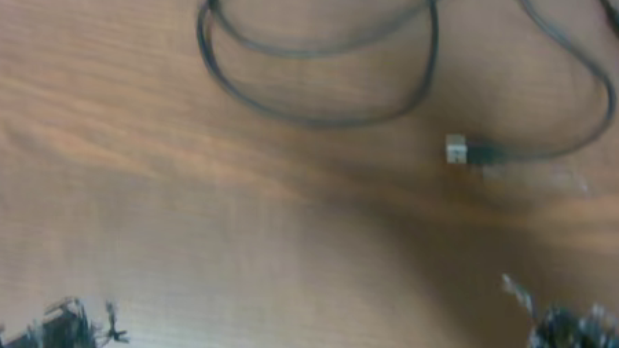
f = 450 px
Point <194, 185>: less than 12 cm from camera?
No
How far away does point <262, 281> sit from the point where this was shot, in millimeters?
I'd say 273 mm.
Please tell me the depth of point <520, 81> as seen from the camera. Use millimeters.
About 331 mm.
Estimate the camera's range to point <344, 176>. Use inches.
Estimated at 11.7 in.
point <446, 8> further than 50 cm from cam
No
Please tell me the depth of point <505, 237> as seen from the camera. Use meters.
I'd estimate 0.296 m.
